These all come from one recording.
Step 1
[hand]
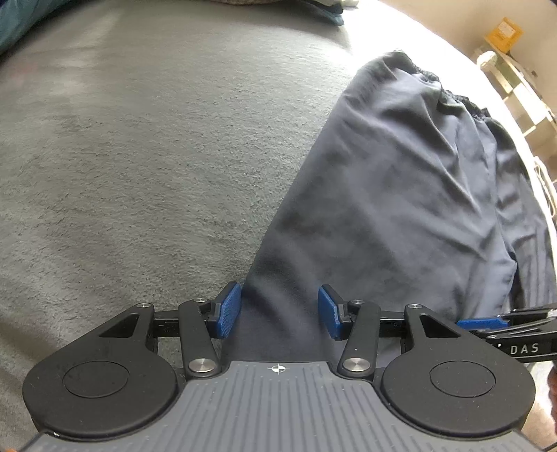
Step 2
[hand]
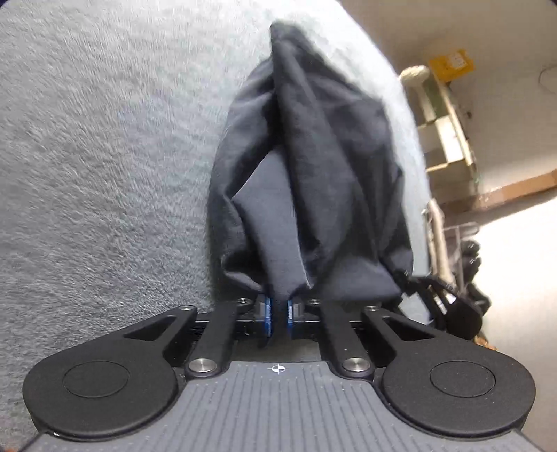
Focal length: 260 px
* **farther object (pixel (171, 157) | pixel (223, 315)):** Pixel (171, 157)
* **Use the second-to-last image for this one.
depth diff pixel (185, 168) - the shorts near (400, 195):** -4.3 cm
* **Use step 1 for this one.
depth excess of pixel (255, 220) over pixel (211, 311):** 7.3 cm
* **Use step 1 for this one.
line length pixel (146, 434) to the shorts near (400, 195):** 23.3 cm
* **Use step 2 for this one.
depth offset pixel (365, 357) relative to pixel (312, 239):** -9.2 cm
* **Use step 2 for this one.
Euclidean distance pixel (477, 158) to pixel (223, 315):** 176.5 cm
